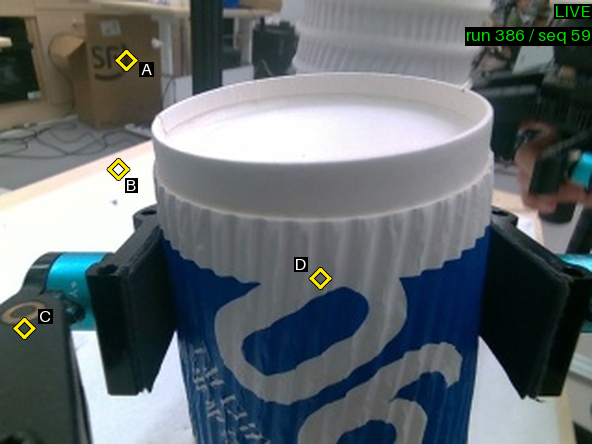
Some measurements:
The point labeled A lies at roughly 248.3 centimeters from the camera.
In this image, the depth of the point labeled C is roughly 6.2 centimeters.
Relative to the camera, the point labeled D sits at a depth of 6.3 centimeters.
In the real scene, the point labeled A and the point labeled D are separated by 283.8 centimeters, point to point.
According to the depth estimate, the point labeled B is 52.2 centimeters from the camera.
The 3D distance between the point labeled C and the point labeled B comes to 50.5 centimeters.
